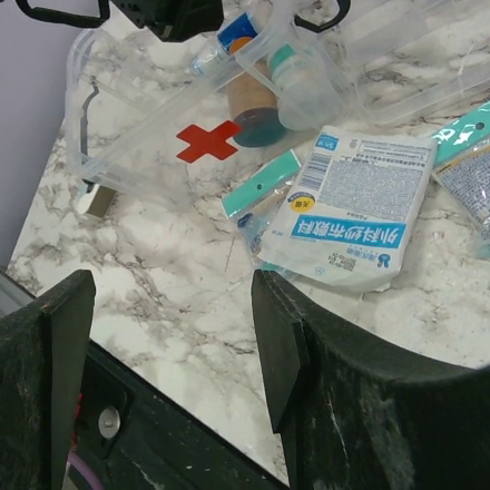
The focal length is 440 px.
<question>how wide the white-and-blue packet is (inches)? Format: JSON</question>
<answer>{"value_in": 3.4}</answer>
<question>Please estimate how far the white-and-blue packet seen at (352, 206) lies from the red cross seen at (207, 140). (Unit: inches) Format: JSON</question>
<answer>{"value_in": 4.6}</answer>
